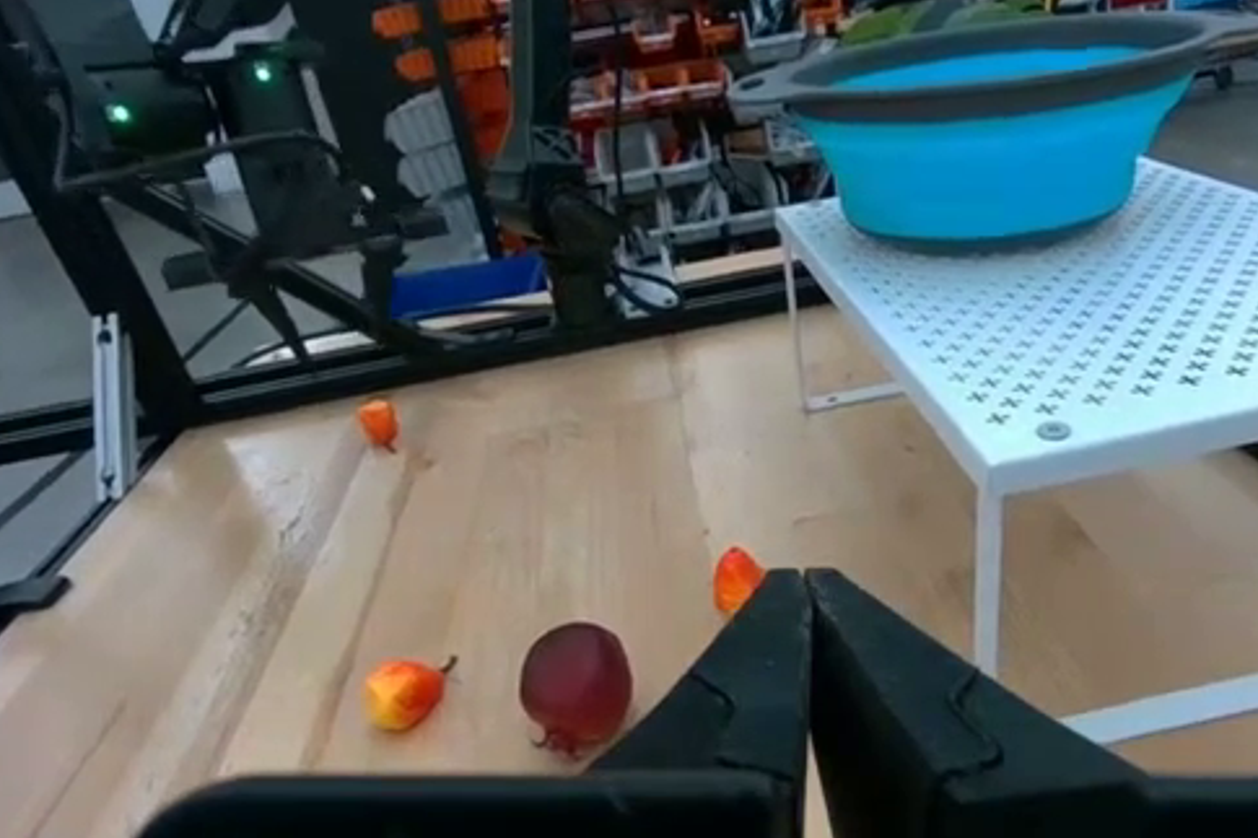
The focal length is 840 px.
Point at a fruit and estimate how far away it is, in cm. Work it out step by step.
Position in the image: (577, 675)
Edges: (524, 708), (630, 665)
Span in pixels = √((630 − 524)² + (708 − 665)²) = 114 px
Real span ≈ 4.6 cm
Distance = focal length × real span / span in pixels = 840 × 4.6 / 114 = 33.9 cm
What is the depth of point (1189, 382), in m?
0.269
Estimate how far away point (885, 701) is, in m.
0.069
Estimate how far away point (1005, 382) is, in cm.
28.6
